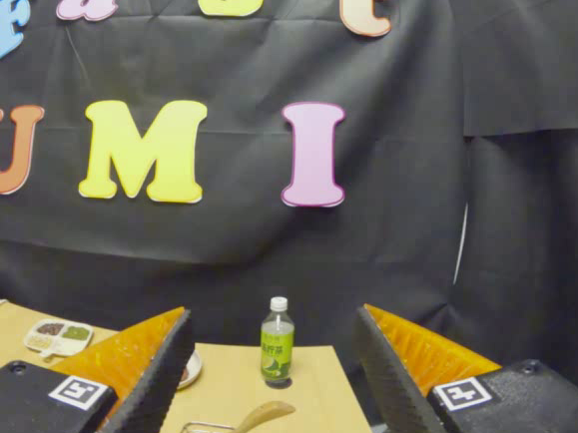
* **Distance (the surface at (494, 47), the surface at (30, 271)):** 1.59 m
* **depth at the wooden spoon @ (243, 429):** 0.40 m
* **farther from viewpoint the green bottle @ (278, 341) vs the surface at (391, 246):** The surface at (391, 246)
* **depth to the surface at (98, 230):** 0.74 m
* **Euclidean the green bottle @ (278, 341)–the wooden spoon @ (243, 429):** 0.20 m
